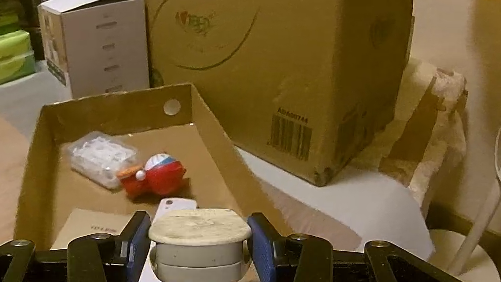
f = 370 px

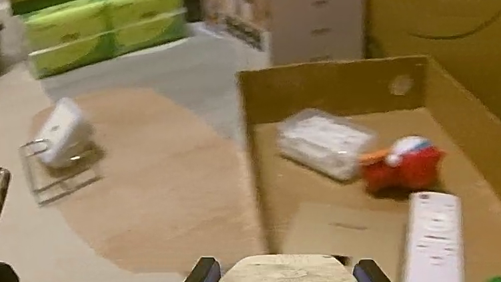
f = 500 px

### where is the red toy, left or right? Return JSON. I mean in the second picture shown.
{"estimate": "right"}

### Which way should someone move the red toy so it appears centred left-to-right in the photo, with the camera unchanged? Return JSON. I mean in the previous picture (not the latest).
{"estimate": "right"}

